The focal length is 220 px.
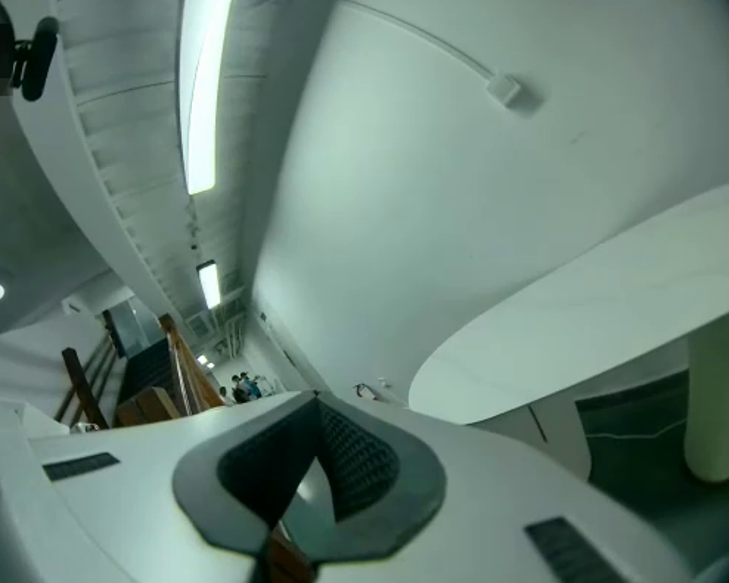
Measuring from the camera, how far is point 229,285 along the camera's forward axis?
324.4 centimetres

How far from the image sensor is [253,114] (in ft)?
4.143

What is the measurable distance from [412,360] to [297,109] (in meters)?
1.814

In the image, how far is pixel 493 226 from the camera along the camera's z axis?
0.831 meters

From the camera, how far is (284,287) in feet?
7.704

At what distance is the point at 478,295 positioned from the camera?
1015 mm

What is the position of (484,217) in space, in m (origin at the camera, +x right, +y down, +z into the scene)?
(0.487, -0.288, 0.836)

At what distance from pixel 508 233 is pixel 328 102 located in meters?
1.076

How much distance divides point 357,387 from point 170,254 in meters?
2.345

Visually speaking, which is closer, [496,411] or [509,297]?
[496,411]

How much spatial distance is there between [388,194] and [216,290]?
2.435m

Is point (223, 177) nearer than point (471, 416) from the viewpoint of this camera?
No

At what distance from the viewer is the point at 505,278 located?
894 millimetres

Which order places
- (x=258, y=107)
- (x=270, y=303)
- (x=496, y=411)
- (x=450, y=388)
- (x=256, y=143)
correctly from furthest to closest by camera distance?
(x=270, y=303)
(x=256, y=143)
(x=258, y=107)
(x=450, y=388)
(x=496, y=411)

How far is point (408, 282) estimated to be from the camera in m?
1.252

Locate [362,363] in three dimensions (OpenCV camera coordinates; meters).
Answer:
(-0.010, 0.673, 2.029)

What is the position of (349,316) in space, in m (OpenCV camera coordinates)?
(-0.123, 0.204, 1.796)

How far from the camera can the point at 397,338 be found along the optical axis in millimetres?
1539

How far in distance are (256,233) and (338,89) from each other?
1.741m

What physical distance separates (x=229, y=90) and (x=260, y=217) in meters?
1.165

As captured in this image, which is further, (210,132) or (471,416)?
(210,132)

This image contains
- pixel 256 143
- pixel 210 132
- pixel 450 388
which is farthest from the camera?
pixel 256 143

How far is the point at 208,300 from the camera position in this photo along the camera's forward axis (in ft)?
8.043
